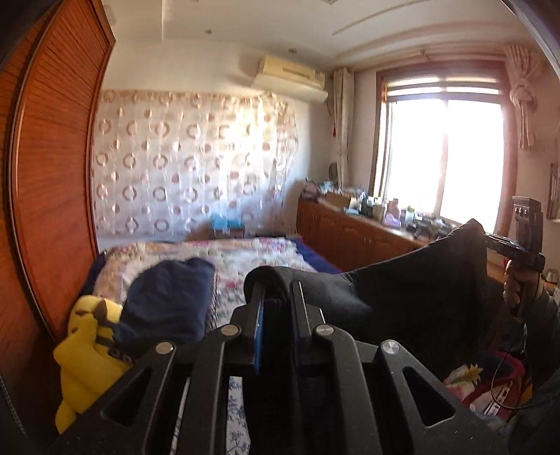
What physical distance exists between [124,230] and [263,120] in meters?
1.834

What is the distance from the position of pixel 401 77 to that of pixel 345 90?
69.4cm

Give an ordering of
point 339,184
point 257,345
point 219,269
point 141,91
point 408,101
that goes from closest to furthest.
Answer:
point 257,345, point 219,269, point 141,91, point 408,101, point 339,184

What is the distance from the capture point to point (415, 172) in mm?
1689

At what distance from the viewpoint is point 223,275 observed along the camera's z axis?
1.152 meters

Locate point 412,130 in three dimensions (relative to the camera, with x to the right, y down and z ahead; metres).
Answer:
(1.306, -0.996, 1.628)

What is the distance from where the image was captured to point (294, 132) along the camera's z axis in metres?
2.256

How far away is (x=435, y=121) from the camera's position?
138.1 cm

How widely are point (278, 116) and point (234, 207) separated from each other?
110.9 centimetres

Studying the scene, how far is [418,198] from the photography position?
1691 mm

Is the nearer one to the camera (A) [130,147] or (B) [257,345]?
(B) [257,345]

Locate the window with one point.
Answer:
(441,154)

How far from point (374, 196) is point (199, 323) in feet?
7.086

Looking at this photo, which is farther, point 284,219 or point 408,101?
point 284,219

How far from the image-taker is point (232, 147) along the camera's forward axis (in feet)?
6.621

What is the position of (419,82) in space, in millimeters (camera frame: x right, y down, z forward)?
(1371, -1467, 1374)

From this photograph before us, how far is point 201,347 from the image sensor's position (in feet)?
0.213

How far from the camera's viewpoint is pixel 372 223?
166.5 cm
